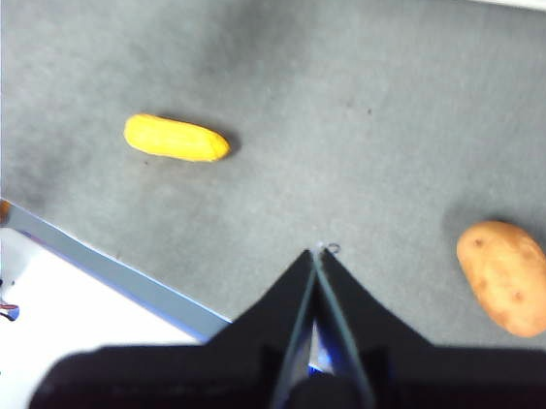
1. how wide is the yellow corn cob, more than 0.7 in?
[a] No
[b] Yes
[b]
2. What's the length of the vector from the yellow corn cob at (153,135) to the brown potato at (505,266)?
[a] 29.4 in
[b] 58.5 in
[c] 14.8 in
[d] 116.4 in
[c]
3. I want the one farther from the camera, the brown potato or the yellow corn cob.
[a] the yellow corn cob
[b] the brown potato
[a]
